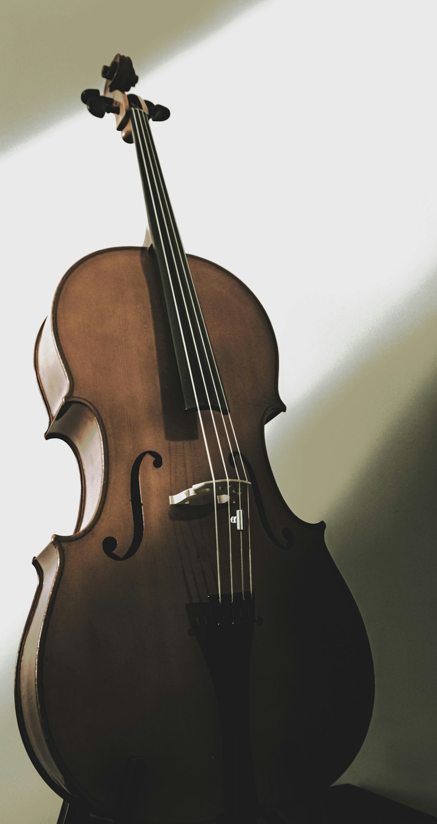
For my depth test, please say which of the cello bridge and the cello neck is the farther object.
cello neck

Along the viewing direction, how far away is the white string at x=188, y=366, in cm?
114.8

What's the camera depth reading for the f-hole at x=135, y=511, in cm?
103.6

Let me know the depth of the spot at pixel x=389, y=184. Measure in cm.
154.9

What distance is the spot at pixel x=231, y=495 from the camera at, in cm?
107.6

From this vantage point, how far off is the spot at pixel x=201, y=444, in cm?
112.6

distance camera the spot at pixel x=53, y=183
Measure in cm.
160.1

